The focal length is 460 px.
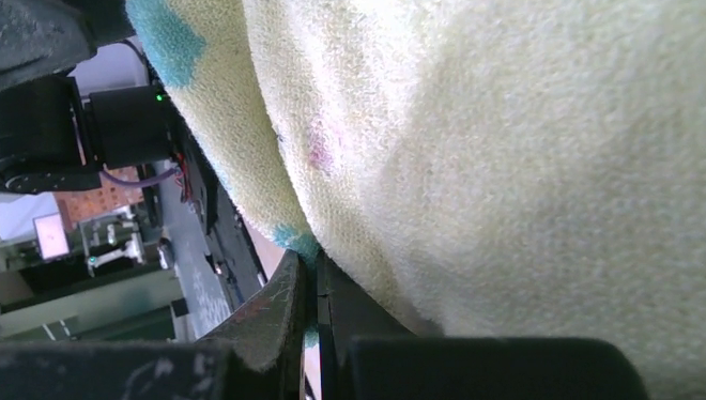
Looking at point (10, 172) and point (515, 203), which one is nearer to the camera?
point (515, 203)

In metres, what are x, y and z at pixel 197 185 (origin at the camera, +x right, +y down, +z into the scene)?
(-0.119, -0.011, 0.349)

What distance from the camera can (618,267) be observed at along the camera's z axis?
0.065 meters

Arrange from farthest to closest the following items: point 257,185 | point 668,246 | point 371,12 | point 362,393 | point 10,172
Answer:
point 10,172 → point 257,185 → point 371,12 → point 668,246 → point 362,393

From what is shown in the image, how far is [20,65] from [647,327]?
163 mm

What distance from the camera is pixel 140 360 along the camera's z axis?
1.26 inches

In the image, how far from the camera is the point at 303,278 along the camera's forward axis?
117 mm

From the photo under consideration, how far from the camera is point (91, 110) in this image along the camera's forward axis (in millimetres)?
341

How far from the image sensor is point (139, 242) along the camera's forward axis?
3.226 metres

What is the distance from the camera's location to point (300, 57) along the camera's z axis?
0.373ft

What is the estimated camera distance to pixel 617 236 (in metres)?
0.064

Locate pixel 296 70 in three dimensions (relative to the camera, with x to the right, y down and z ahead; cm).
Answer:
(-1.4, -3.3, 11.5)

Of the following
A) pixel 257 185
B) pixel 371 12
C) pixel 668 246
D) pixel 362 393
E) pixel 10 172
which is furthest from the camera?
pixel 10 172

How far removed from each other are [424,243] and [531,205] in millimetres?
27

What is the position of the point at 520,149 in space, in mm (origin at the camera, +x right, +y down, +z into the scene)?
(26, -8, 73)

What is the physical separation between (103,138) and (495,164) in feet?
1.102

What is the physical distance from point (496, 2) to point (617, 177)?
0.032 m

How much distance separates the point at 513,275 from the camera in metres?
0.080

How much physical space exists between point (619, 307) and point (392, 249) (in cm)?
4.9

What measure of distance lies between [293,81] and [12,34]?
84 millimetres

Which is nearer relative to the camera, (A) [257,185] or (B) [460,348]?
(B) [460,348]

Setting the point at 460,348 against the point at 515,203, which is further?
the point at 515,203

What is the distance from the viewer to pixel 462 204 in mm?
85
